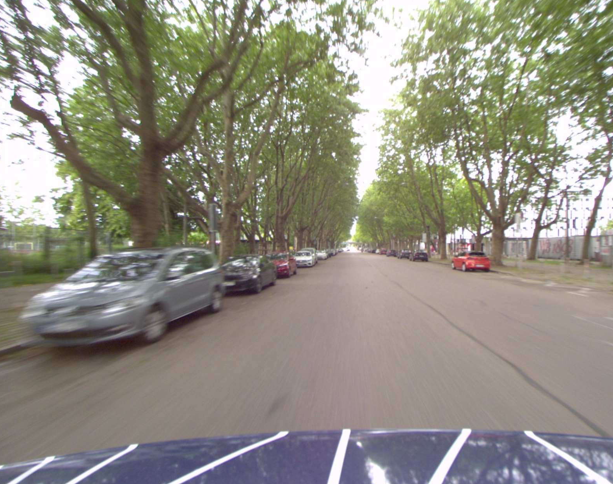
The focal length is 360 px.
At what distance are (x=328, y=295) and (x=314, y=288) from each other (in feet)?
7.86

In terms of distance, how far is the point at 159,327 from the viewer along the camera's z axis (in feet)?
21.6

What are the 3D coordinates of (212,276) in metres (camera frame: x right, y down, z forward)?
(-2.32, 0.90, 9.37)

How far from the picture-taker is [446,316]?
26.4 ft

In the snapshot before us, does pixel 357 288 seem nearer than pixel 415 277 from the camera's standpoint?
Yes

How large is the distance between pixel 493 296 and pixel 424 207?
36618 mm

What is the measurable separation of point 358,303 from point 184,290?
196 inches

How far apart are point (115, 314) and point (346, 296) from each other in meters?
7.67

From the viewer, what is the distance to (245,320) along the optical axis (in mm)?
8741

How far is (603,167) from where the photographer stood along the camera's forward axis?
26.5 meters

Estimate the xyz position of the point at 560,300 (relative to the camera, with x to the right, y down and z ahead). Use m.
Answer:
(8.11, 1.86, 10.38)

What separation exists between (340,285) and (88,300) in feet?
35.0

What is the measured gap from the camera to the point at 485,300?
10.4 meters

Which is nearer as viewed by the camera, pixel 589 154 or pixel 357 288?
pixel 357 288

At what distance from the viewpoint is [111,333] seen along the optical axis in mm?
5697

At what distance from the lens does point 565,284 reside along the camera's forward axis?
48.7 feet

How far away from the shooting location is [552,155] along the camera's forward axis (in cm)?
3098

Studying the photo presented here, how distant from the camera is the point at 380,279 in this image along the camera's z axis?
712 inches

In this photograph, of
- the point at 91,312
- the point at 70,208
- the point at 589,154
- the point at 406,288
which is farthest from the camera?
the point at 70,208

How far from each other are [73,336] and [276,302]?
21.0 ft

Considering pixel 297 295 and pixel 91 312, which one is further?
pixel 297 295

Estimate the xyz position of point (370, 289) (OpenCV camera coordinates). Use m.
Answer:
(2.64, 1.90, 13.99)

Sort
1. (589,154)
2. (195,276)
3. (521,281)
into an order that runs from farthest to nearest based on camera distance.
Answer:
(589,154) → (521,281) → (195,276)
